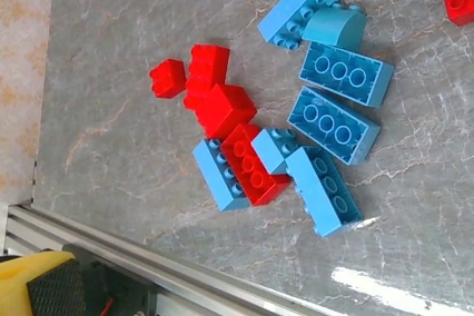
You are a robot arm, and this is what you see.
Were the wrist camera rolled upside down about its lens axis, would the blue brick at <227, 191> show up to the left or right of the light blue lego at <338, 128>? right
If a tape measure were stretched from the light blue lego at <338, 128> to the blue brick at <227, 191>, which way would it unroll in the image, left or right? left
With image rows numbered from the top starting at zero, is the row number of the blue brick at <227, 191> smaller than that of the light blue lego at <338, 128>? no
